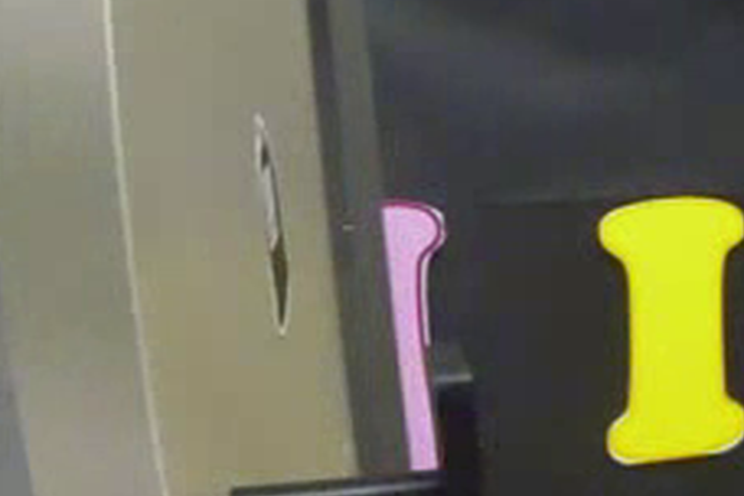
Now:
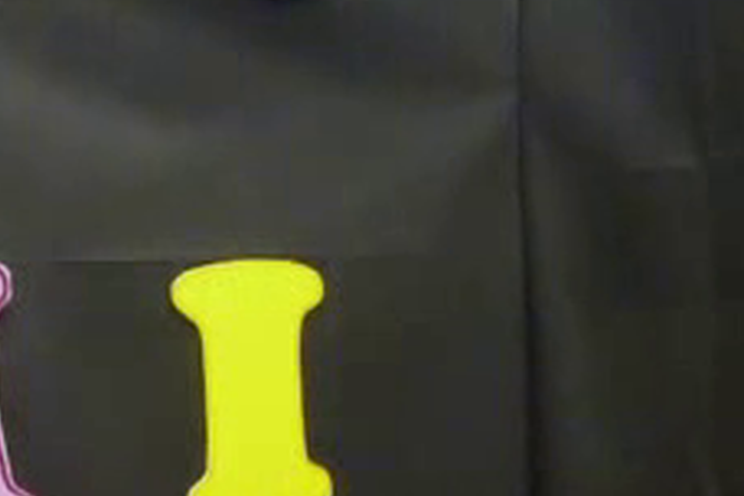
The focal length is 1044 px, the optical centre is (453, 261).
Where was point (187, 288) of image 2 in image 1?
[614, 227]
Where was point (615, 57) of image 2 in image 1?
out of view
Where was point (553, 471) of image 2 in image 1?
out of view
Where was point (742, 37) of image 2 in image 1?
out of view
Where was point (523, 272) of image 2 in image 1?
out of view
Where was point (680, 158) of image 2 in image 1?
out of view
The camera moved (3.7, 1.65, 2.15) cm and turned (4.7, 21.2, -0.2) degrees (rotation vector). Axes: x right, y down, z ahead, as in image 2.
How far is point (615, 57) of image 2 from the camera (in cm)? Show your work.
Same point in image 1: out of view, so can't triangulate
Depth: about 103.7 cm
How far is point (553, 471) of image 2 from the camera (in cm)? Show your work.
Same point in image 1: out of view, so can't triangulate
Depth: about 112.1 cm
